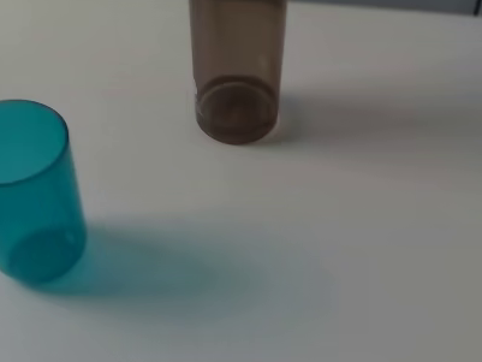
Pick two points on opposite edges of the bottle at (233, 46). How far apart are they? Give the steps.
Actual size: about 5.8 cm
Endpoints: (192, 46), (283, 46)
Apparent size = 283 - 192 = 91 px
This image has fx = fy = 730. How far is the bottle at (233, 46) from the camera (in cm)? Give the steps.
Distance = focal length * actual size / apparent size = 730 * 5.8 / 91 = 46.5 cm
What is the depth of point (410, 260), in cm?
45.9
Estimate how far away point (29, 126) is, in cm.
42.5
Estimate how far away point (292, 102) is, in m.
0.55
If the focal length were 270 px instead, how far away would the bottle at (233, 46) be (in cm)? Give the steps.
Distance = focal length * actual size / apparent size = 270 * 5.8 / 91 = 17.2 cm
